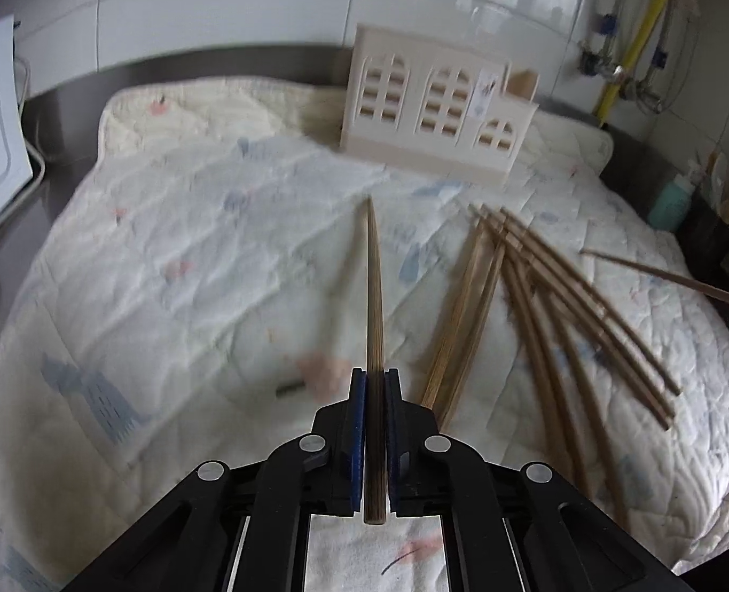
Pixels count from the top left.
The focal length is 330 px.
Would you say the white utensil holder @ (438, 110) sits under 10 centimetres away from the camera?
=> No
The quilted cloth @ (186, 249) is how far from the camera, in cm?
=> 19.7
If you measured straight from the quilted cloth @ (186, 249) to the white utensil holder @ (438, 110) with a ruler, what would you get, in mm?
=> 253
